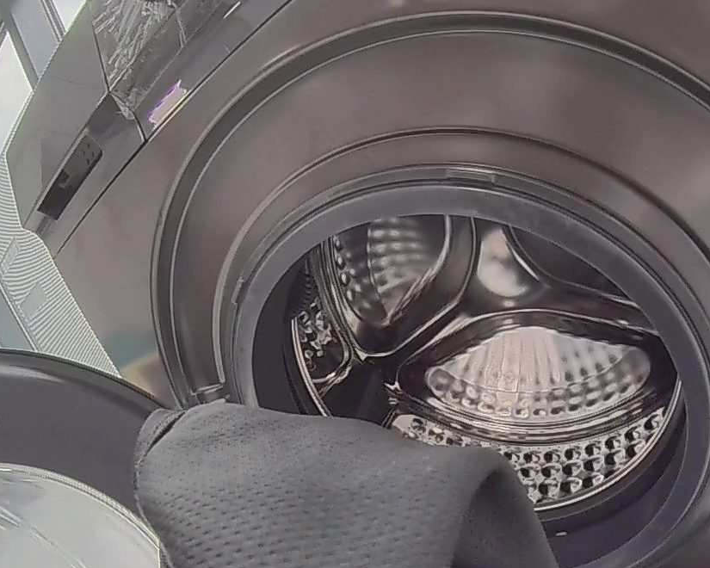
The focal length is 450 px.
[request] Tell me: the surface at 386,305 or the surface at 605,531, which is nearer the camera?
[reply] the surface at 605,531
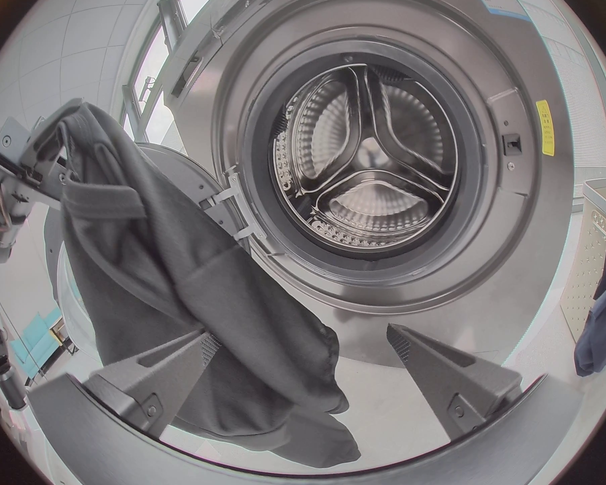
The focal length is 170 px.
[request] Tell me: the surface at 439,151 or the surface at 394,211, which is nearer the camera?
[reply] the surface at 439,151
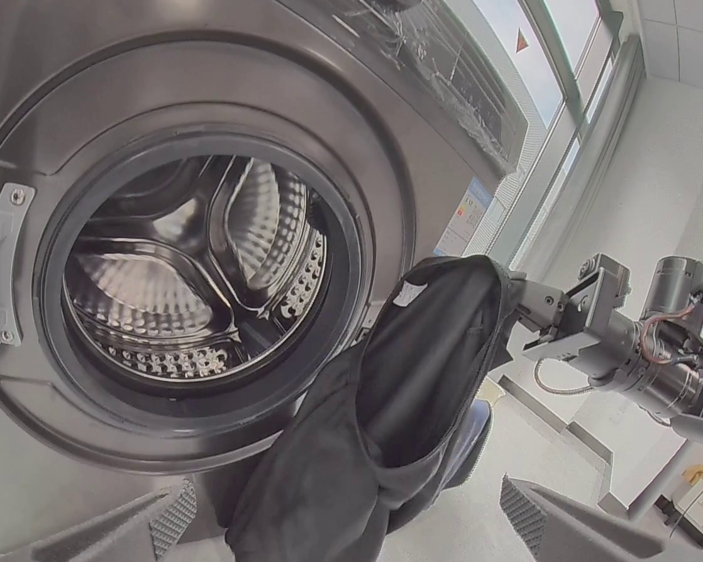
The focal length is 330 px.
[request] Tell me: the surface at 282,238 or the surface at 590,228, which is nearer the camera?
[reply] the surface at 282,238
